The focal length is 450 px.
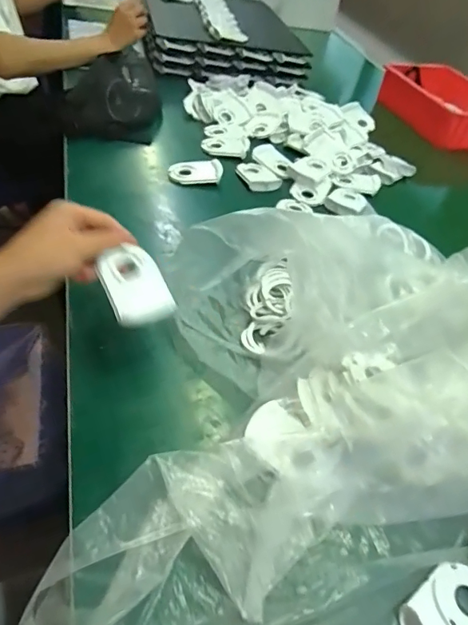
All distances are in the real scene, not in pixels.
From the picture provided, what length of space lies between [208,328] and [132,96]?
55.5 centimetres

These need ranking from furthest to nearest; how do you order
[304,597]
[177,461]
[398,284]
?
[398,284]
[177,461]
[304,597]

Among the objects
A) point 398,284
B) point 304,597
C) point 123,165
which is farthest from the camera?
point 123,165

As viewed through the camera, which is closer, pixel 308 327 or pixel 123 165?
pixel 308 327

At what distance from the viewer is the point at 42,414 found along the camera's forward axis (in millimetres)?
1032

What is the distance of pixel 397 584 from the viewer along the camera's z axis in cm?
34.6

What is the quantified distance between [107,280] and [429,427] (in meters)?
0.32

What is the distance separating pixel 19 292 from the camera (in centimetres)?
40.5

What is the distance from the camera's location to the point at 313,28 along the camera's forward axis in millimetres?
1687

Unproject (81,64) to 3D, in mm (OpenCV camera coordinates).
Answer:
(-334, -542, 992)

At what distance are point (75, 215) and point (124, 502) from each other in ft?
0.86

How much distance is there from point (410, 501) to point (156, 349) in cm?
28.0

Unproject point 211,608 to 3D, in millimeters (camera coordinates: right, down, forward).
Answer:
(-16, 207, 318)

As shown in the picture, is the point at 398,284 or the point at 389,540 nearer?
the point at 389,540

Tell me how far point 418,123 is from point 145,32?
2.294 feet

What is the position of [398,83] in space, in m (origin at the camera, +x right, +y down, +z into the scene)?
(0.409, -0.570, 1.130)

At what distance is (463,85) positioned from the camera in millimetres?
1149

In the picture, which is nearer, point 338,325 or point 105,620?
point 105,620

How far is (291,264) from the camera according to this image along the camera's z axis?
458mm

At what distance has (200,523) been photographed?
0.34 meters

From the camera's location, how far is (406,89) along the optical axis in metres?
1.12

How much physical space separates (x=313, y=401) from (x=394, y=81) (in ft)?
3.35

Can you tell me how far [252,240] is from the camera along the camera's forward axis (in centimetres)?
51.0
